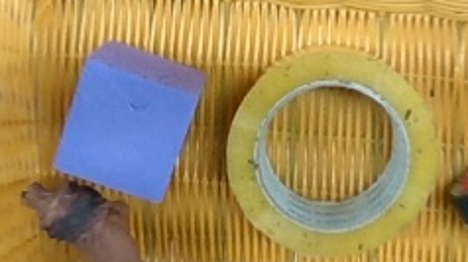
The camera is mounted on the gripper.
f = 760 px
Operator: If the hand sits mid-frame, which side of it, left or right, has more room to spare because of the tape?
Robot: Left.
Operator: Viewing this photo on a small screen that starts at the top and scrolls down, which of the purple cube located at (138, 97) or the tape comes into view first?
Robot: The purple cube.
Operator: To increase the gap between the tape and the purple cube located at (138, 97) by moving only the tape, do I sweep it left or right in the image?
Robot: Right.
